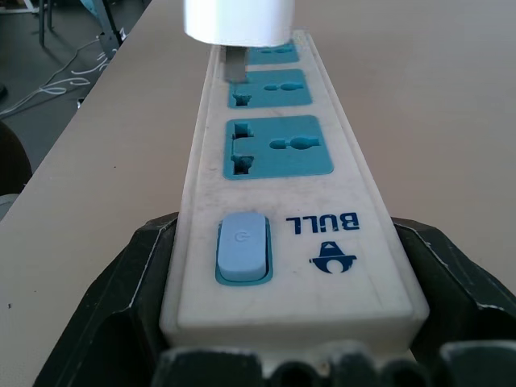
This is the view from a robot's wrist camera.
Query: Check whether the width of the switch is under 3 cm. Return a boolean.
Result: True
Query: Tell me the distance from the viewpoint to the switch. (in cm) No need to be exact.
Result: 7 cm
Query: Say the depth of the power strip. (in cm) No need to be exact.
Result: 10 cm
